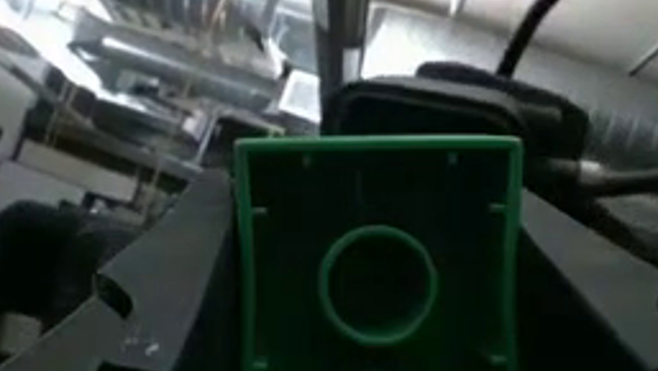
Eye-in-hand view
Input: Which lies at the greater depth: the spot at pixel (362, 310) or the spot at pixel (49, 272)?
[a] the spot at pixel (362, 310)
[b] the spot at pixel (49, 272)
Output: b
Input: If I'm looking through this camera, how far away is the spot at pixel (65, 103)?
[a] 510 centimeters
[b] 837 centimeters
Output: a
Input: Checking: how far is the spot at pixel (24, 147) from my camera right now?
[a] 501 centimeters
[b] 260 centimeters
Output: a
